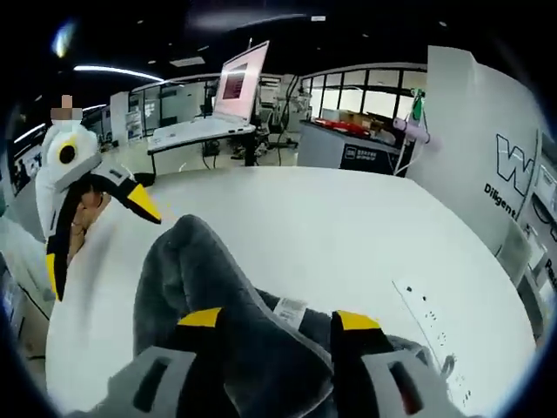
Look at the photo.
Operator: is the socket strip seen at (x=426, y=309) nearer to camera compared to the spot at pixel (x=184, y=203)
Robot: yes
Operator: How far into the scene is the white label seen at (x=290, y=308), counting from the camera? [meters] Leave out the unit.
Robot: 0.184
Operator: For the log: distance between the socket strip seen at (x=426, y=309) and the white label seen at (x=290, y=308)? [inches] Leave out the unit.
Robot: 8.3
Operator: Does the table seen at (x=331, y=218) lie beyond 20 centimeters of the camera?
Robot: yes
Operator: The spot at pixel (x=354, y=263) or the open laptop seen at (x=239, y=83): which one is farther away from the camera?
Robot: open laptop seen at (x=239, y=83)
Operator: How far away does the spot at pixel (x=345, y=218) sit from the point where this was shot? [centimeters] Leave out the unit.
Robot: 35.7
